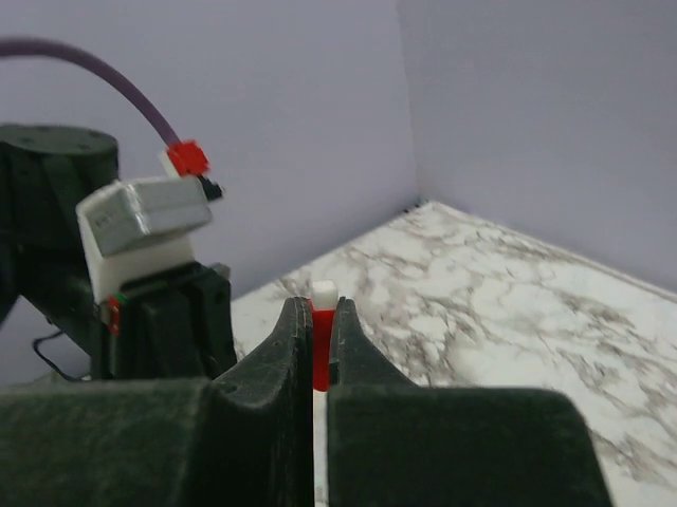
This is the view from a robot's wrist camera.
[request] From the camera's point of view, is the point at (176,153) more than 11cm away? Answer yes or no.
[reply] yes
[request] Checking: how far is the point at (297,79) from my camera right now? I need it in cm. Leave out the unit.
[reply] 66.4
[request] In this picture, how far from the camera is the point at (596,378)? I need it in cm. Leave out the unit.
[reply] 45.1
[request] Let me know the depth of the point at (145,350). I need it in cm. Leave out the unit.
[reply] 20.9
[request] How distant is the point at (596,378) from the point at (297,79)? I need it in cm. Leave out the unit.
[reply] 58.6
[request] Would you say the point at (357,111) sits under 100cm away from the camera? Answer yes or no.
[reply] yes
